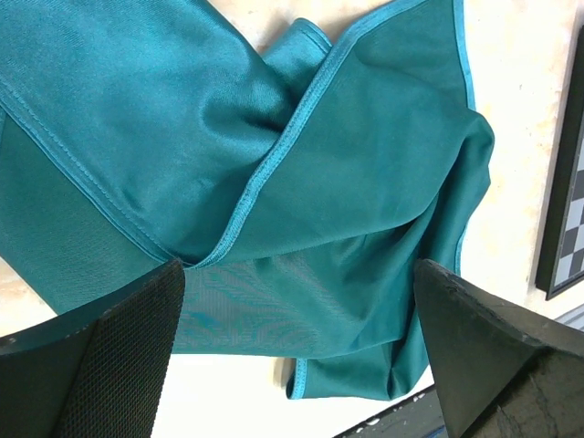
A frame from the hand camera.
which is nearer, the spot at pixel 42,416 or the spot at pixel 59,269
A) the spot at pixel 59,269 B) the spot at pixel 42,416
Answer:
B
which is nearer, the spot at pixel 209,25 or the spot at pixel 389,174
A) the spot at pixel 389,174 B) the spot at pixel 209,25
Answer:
B
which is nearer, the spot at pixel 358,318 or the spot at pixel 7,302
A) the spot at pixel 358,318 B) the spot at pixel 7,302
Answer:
B
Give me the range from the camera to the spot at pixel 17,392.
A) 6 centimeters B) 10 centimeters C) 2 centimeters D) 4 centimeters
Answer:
A
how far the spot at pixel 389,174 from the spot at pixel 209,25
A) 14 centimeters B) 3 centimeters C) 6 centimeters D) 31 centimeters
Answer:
A
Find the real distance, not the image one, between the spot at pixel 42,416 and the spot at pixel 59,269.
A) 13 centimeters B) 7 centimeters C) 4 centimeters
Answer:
A
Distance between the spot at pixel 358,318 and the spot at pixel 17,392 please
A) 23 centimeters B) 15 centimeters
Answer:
A
